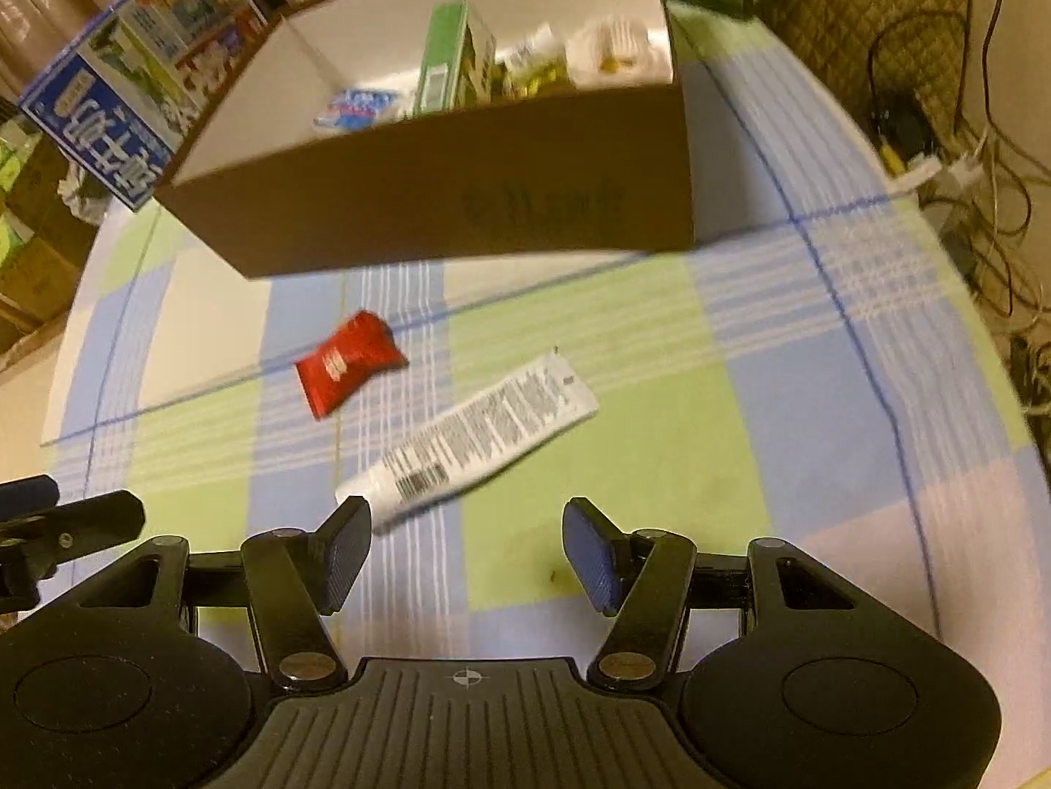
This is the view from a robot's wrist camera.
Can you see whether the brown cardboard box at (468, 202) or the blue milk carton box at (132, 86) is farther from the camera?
The blue milk carton box.
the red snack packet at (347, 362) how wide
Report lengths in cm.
Around 3.7 centimetres.
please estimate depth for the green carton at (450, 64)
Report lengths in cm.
Around 33.6 centimetres.
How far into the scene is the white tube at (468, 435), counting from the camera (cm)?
Around 27.8 centimetres.
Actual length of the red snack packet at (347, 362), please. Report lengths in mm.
Around 67 millimetres.
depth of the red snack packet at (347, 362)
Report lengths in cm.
Around 31.9 centimetres.
